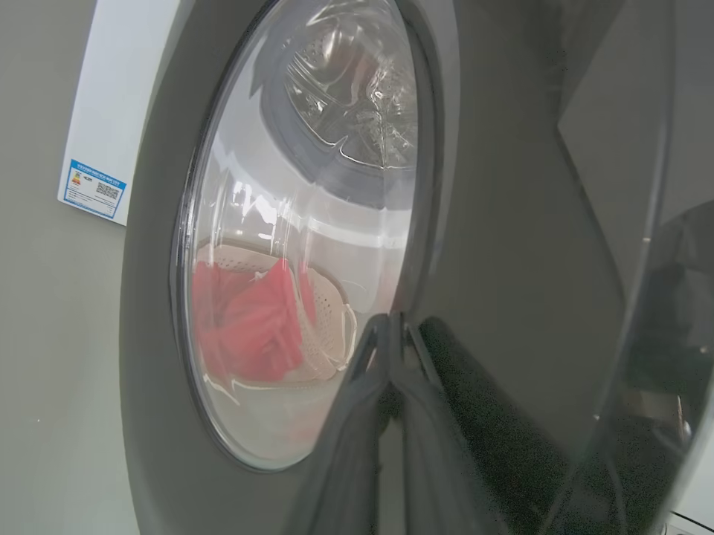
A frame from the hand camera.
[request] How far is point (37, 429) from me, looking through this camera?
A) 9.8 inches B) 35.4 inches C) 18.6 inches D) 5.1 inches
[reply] C
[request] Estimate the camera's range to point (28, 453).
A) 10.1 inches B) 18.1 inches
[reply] B
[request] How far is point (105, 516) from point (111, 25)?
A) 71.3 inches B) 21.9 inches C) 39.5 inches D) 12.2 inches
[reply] B
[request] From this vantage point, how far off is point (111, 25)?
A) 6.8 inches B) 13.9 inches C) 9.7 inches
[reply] B
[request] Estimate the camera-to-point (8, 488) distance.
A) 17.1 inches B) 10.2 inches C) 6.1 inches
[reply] A
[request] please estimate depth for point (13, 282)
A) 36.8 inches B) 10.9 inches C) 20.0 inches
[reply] C
